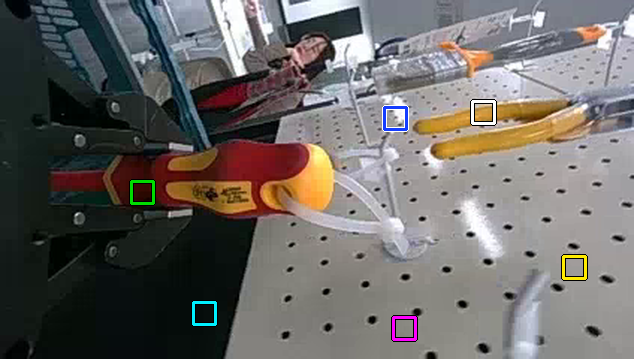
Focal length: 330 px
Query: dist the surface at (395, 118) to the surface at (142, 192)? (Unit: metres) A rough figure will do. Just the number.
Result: 0.42
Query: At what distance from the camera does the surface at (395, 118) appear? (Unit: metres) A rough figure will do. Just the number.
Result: 0.49
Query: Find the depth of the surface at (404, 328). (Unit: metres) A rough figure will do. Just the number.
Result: 0.20
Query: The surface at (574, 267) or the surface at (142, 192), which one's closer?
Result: surface at (142, 192)
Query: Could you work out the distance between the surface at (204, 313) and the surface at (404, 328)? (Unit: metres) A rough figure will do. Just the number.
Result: 0.15
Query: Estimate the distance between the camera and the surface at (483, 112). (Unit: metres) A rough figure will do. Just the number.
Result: 0.23
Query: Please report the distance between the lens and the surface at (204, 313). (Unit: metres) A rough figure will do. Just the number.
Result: 0.25
